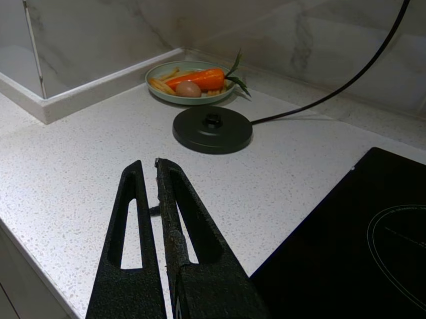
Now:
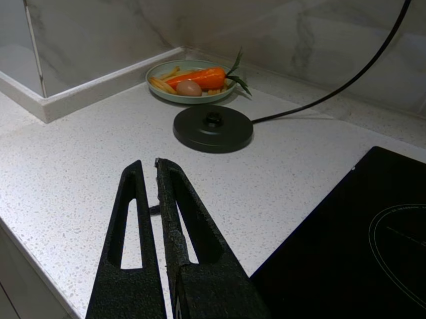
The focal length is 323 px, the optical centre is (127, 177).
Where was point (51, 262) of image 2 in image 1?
[51, 263]
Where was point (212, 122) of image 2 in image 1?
[211, 123]
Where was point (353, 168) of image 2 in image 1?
[352, 169]
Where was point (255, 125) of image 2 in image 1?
[254, 126]
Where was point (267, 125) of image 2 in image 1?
[266, 126]
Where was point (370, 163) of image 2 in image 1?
[368, 164]
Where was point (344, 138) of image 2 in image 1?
[343, 139]
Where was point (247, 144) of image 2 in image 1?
[246, 145]
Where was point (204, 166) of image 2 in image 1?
[203, 167]
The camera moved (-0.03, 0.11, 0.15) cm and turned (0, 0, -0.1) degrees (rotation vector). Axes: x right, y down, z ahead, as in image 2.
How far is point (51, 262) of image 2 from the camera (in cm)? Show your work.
Same point in image 1: (51, 263)
Lens distortion: small
Without the rotation = (51, 263) rotated by (0, 0, 0.1) degrees = (51, 263)
Disparity in y = 263 - 262 = 1 px, too small to triangulate
Estimated depth: about 37.6 cm
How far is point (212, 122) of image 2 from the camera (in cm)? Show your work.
Same point in image 1: (211, 123)
Lens distortion: small
Without the rotation = (211, 123) rotated by (0, 0, 0.1) degrees = (211, 123)
Disparity in x = 211 - 212 = -1 px, too small to triangulate
Estimated depth: about 54.9 cm
